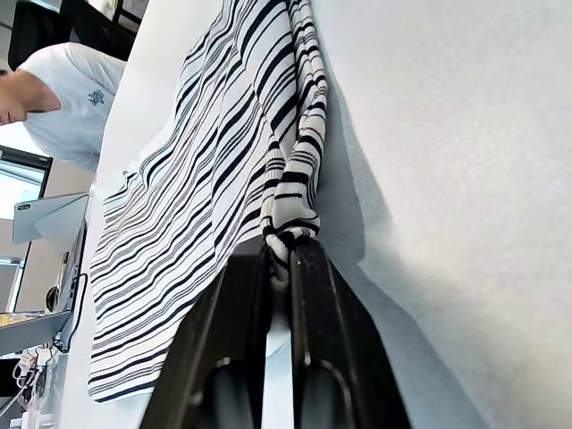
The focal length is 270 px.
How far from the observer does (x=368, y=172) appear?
0.100 metres

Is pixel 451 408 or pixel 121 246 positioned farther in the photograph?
pixel 121 246

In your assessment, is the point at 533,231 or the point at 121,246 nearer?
the point at 533,231

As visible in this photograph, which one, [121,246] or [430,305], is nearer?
[430,305]

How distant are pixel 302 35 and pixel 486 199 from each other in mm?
117

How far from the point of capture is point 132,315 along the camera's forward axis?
0.769ft

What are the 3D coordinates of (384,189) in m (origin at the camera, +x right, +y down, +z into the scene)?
(0.034, -0.014, 0.094)

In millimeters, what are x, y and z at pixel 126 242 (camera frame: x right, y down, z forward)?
(-176, 14, 295)

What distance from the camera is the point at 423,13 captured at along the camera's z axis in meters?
0.097

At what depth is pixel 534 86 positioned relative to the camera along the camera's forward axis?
7.1 centimetres

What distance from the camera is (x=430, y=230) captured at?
0.081 metres

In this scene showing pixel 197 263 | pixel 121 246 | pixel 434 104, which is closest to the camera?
pixel 434 104

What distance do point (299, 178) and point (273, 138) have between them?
0.039 m

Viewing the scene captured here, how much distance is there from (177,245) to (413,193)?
17.5 cm

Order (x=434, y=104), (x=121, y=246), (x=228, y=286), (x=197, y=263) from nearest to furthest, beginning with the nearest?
(x=228, y=286) < (x=434, y=104) < (x=197, y=263) < (x=121, y=246)

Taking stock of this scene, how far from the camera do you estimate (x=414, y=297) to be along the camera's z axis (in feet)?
0.265

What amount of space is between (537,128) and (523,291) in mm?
42

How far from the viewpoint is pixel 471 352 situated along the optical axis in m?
0.070

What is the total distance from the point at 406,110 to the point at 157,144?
0.856 ft

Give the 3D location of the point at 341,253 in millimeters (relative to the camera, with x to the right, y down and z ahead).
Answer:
(20, 9, 101)

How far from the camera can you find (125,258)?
286 mm

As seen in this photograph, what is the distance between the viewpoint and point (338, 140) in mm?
113
